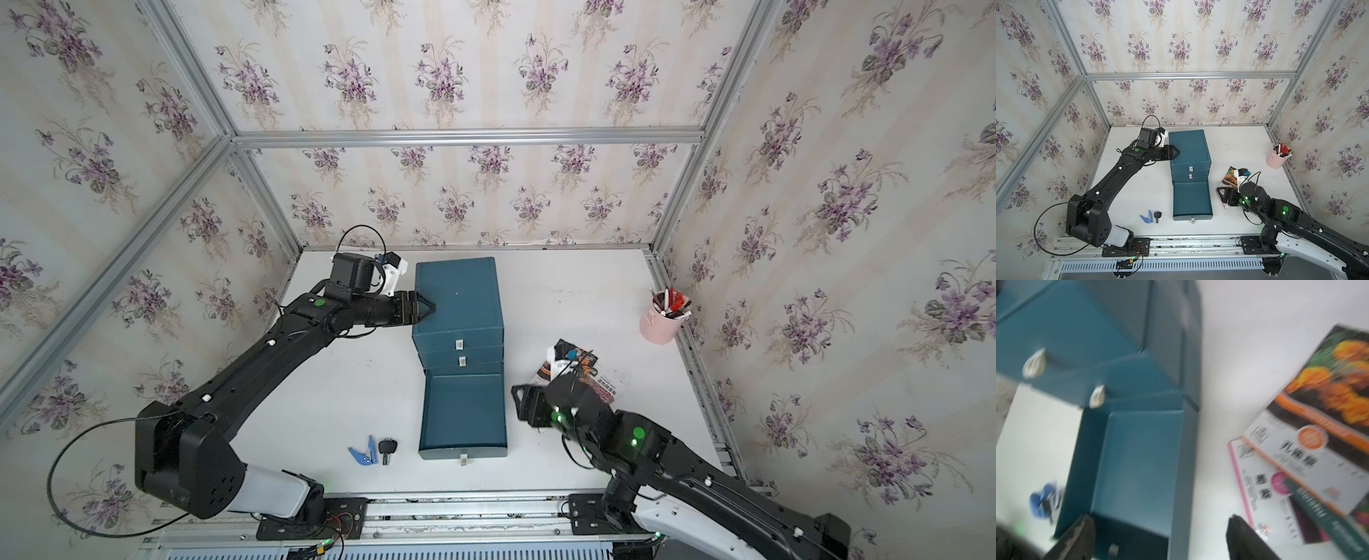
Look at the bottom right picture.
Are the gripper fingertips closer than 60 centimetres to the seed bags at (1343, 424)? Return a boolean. true
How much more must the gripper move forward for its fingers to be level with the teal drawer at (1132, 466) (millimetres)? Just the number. 184
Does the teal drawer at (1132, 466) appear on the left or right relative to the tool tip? left
